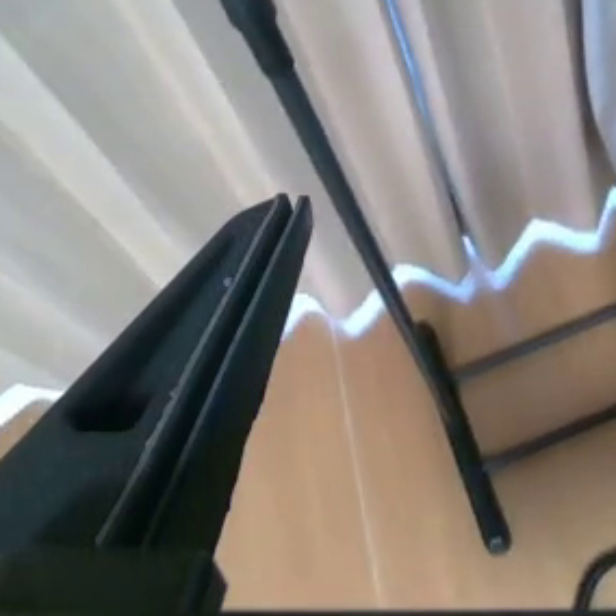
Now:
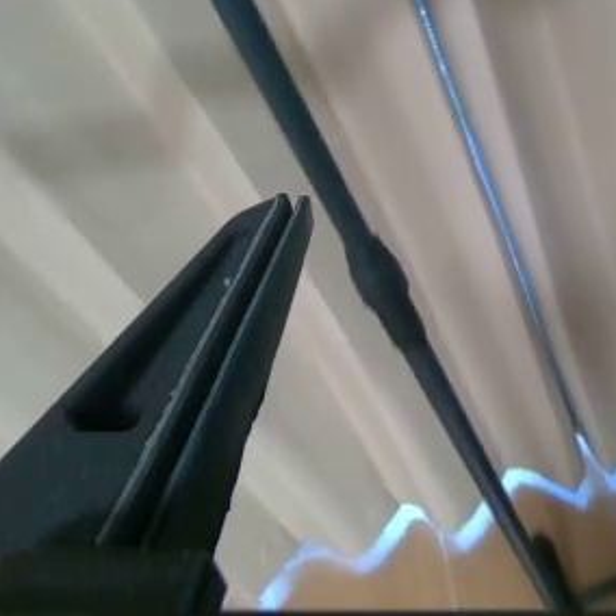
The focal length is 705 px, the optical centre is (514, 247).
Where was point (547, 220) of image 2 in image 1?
[435, 1]
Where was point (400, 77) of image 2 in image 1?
out of view
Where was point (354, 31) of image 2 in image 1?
out of view
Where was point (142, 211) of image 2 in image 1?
out of view
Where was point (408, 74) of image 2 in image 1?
out of view
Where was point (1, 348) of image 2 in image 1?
out of view
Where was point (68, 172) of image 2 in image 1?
out of view
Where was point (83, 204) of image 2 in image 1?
out of view
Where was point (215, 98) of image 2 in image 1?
out of view
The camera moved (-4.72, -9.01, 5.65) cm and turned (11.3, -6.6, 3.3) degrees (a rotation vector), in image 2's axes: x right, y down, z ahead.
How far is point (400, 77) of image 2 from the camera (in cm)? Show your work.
Match in image 1: out of view, so can't triangulate
Depth by eye ≈ 66.1 cm
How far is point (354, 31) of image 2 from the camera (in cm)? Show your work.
Match in image 1: out of view, so can't triangulate
Depth by eye ≈ 62.4 cm
